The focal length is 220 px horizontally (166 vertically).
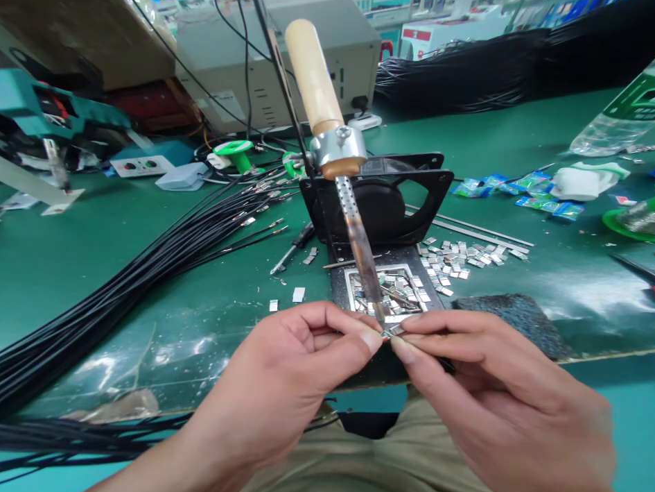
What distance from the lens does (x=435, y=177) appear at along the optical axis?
169 millimetres

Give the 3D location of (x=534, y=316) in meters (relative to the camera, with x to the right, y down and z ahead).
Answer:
(0.180, 0.081, 0.191)

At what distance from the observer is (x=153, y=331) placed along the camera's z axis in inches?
9.33

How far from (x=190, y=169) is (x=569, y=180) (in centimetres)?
61.6

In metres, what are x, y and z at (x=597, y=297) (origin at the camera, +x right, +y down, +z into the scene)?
(0.255, 0.065, 0.209)

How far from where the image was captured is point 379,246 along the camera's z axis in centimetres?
26.3

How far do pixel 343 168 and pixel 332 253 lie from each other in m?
0.151

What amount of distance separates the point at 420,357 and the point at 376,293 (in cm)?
5.6

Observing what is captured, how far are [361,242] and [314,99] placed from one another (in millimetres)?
119

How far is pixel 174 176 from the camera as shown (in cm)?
42.8

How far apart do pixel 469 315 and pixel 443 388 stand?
0.057 m

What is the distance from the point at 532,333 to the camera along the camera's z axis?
0.600ft

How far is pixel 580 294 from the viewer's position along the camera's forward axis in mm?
212

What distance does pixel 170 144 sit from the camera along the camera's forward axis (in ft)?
1.596

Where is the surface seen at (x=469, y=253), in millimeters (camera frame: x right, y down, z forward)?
(164, 11, 253)

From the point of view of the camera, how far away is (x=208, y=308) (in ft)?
0.813

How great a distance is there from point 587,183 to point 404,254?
10.76 inches

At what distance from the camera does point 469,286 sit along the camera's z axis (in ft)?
0.745
